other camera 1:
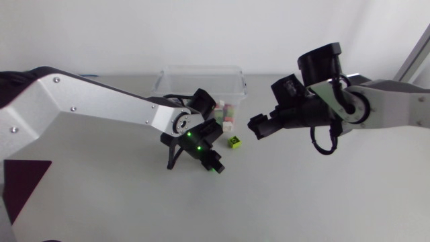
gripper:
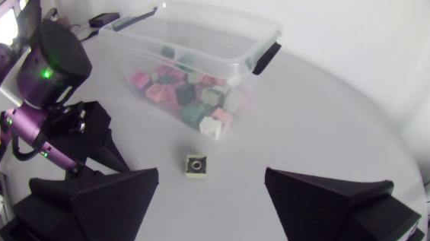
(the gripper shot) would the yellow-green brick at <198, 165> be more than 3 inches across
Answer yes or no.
no
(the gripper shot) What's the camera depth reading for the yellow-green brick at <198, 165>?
Estimated at 10.2 inches.
